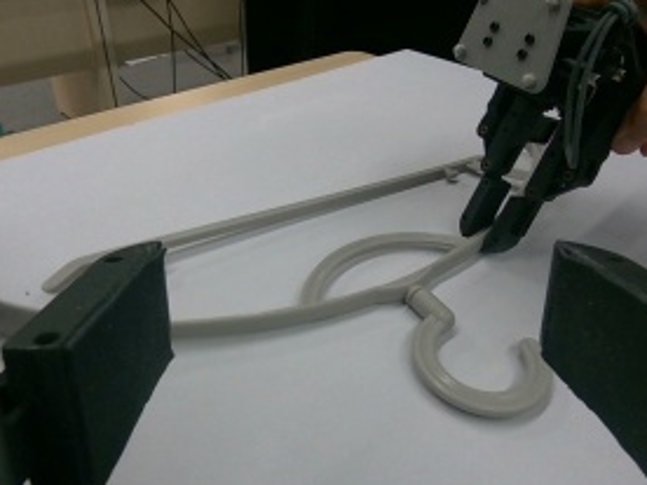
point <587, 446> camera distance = 22 centimeters.
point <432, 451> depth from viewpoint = 21 centimeters.
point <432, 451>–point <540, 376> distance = 7 centimeters.
